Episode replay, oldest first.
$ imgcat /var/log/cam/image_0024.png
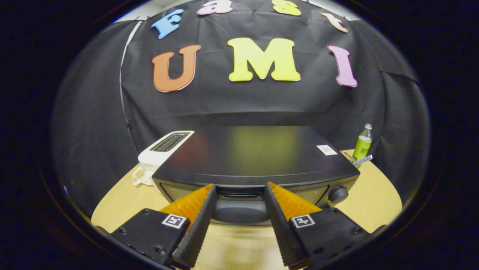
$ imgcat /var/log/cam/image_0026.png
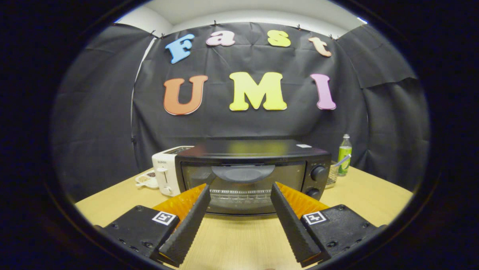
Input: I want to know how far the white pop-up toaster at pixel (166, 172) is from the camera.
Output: 12.7 inches
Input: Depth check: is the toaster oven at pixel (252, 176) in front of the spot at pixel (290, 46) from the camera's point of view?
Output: yep
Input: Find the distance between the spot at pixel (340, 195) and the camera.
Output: 10.7 inches
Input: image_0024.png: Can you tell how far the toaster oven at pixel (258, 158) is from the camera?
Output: 7.7 inches
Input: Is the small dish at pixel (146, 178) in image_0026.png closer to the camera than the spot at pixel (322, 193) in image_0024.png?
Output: nope
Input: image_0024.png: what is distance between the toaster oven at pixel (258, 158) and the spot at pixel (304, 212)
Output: 5.0 inches
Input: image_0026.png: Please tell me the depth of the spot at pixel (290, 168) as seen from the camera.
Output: 8.6 inches
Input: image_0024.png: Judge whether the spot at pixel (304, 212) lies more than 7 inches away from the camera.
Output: nope
